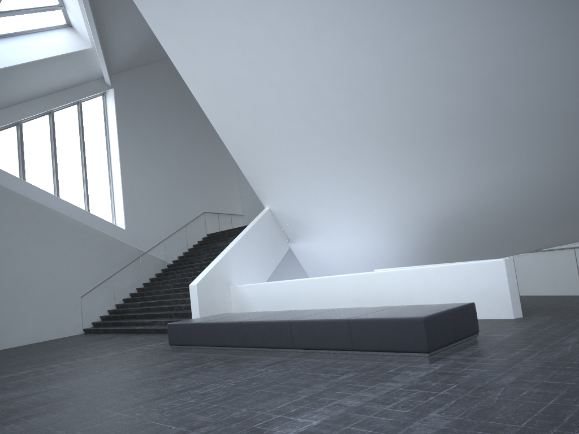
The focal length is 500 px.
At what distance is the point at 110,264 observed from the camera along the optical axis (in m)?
19.0

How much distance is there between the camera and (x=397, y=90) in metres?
10.5

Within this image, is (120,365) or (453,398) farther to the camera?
(120,365)

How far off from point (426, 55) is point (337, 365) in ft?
19.7

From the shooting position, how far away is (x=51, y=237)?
1699 cm

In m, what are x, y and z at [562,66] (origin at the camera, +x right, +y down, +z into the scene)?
(4.46, -2.46, 8.19)

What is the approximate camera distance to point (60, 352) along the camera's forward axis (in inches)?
484

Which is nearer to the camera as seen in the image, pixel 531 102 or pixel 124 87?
pixel 531 102

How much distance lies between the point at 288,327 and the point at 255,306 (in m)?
6.30

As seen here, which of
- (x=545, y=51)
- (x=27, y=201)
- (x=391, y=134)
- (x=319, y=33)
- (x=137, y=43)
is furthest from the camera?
(x=137, y=43)

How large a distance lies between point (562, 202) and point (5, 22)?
51.5 feet

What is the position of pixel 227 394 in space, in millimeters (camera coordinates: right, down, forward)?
(-713, 2041, 5773)

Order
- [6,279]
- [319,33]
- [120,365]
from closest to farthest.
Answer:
[120,365] < [319,33] < [6,279]

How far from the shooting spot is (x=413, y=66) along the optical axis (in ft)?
32.0

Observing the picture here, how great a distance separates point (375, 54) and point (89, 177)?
13.6 m

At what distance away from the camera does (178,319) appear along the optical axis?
1413cm

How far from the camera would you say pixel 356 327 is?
6.82 meters

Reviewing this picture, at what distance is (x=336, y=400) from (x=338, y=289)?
6.91 metres

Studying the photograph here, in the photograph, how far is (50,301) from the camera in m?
16.6

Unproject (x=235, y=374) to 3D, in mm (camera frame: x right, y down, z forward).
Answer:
(-743, 2166, 6896)

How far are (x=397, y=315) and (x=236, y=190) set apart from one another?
2132 centimetres

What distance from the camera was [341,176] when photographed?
1425 centimetres

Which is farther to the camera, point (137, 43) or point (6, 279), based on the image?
point (137, 43)
